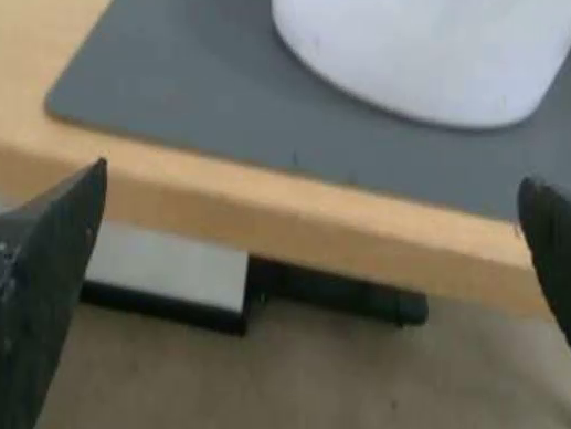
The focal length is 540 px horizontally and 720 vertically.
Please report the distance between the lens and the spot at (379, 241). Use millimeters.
243
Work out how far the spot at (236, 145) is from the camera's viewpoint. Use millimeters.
257
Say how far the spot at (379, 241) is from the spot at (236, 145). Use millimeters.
75
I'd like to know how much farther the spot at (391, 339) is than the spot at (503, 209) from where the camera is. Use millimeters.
1017
